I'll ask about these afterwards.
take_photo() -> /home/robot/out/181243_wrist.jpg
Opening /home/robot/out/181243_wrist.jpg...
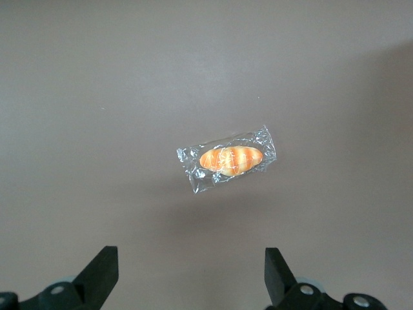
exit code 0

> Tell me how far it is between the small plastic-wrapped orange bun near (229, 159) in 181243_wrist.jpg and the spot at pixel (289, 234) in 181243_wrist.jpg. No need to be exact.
230 mm
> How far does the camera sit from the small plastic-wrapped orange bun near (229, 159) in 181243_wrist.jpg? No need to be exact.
515 mm
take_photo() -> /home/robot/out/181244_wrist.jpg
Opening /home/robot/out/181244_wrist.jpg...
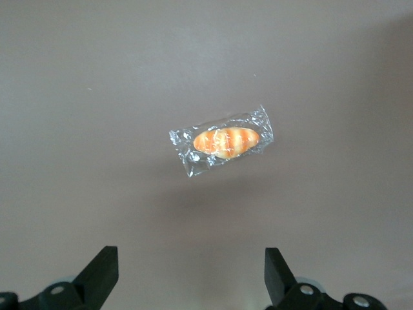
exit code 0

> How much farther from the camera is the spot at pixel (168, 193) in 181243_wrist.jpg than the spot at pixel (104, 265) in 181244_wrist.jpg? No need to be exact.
427 mm
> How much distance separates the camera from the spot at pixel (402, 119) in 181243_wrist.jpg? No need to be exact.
542 mm
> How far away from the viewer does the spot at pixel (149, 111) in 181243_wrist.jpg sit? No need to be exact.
533 mm
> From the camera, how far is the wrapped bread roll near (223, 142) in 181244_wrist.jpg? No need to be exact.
493 mm
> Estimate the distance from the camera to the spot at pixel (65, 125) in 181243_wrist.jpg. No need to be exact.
535 mm
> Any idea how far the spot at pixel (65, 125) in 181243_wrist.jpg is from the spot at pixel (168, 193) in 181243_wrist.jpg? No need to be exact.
266 mm
